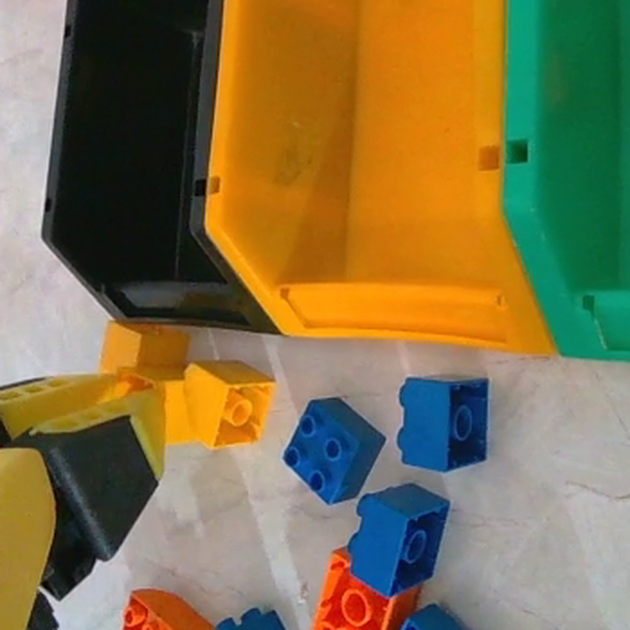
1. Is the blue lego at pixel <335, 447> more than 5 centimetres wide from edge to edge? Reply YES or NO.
NO
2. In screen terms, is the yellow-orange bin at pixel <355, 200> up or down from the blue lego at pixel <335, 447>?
up
